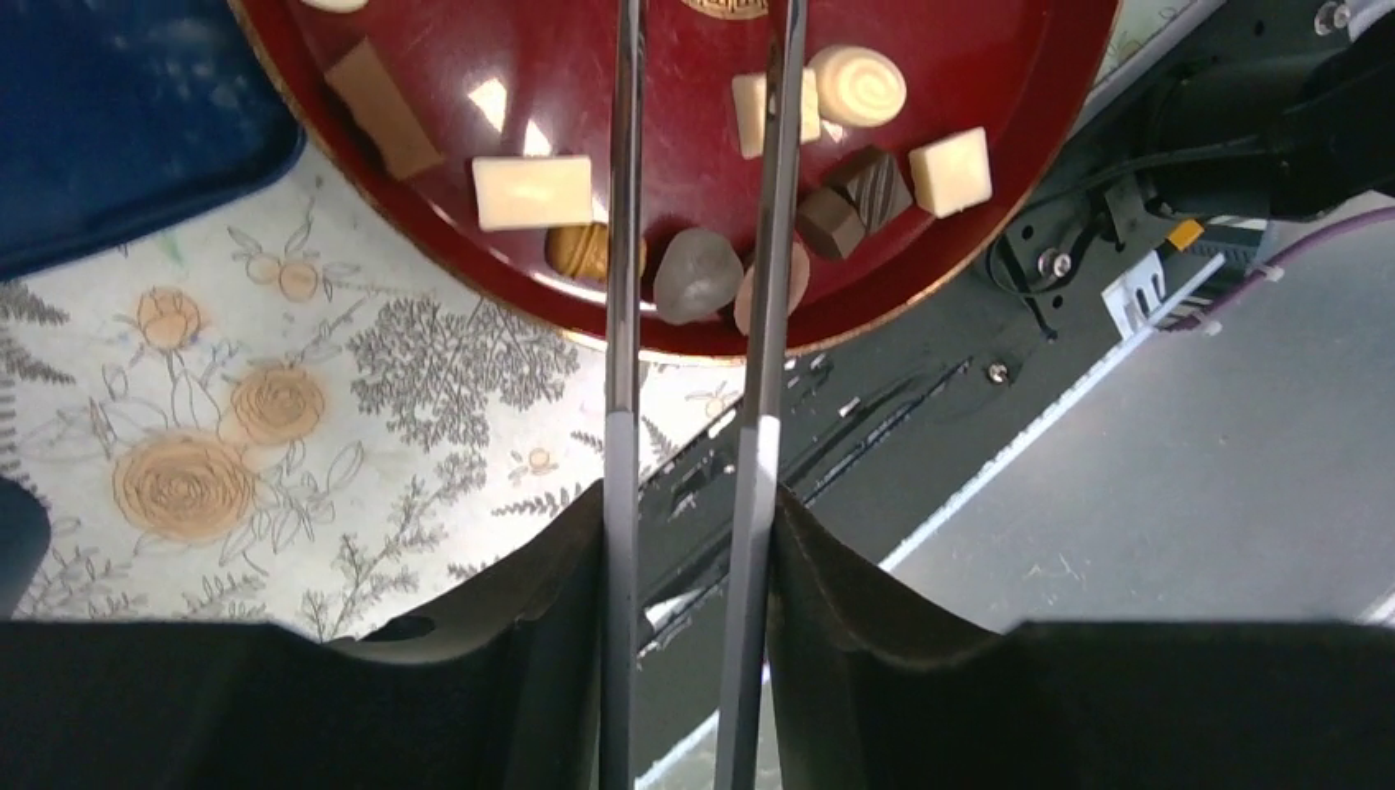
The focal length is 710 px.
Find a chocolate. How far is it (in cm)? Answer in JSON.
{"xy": [829, 226], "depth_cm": 25.4}
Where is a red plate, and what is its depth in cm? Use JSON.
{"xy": [500, 65], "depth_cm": 22.1}
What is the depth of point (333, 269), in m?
0.227
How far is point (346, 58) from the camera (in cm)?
19.1
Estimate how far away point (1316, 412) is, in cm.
43.8
